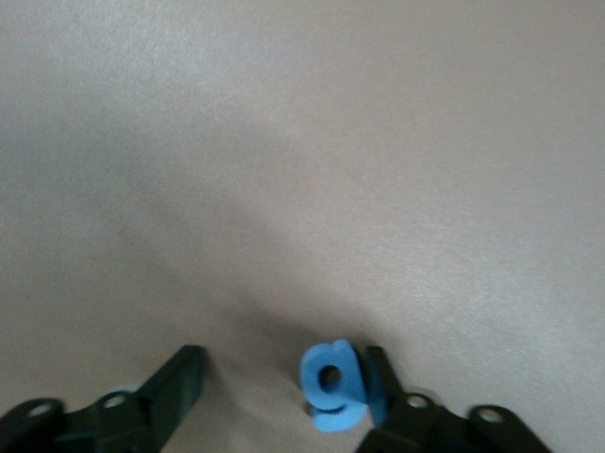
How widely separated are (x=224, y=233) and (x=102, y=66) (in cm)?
8.0

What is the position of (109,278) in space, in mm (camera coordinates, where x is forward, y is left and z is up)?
(145, 78, -19)

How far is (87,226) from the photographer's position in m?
0.14

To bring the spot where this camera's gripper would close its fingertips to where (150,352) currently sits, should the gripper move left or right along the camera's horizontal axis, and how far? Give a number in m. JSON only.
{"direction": "left", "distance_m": 0.052}

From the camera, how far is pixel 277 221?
145mm

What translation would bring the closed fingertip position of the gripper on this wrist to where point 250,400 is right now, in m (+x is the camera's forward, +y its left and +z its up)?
(-0.017, 0.012, -0.006)

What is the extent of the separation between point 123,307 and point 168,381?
0.130 feet

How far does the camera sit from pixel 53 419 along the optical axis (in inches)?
3.89

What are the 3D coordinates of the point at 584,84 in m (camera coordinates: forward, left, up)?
(0.145, -0.111, 0.058)

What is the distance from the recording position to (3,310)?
14.4 centimetres

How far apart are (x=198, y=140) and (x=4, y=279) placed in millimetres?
95

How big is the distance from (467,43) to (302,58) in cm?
6.5

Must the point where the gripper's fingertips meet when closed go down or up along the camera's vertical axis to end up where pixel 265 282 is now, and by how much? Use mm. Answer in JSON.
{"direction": "up", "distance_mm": 42}

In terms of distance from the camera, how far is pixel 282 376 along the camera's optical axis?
0.15m

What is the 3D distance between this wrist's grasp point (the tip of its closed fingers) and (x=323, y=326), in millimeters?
35

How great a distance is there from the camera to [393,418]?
10.2cm

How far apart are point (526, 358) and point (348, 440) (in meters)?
0.08

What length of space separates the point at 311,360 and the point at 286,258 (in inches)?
1.56

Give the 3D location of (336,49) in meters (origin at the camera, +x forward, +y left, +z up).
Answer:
(0.142, -0.012, 0.071)

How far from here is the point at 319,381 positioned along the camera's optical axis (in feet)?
0.45

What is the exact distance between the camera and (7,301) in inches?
5.68

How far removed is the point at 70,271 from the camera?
144mm
